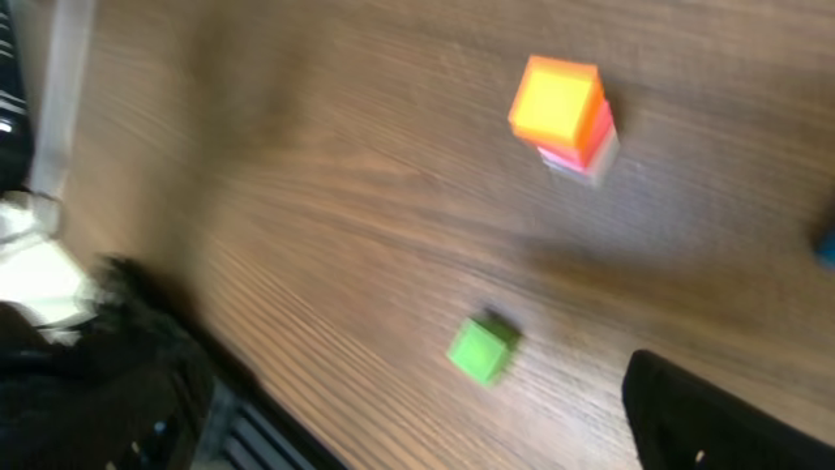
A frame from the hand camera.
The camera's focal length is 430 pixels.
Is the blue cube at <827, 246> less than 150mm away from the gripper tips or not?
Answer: no
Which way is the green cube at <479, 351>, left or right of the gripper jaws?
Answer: right
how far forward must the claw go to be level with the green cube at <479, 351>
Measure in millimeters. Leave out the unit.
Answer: 101
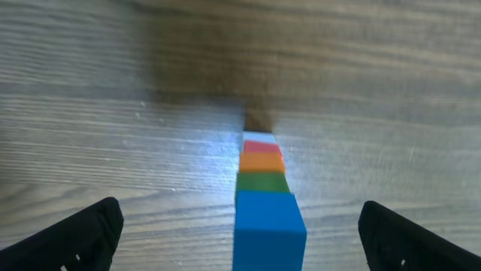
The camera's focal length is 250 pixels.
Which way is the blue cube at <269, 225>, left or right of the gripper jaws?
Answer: right
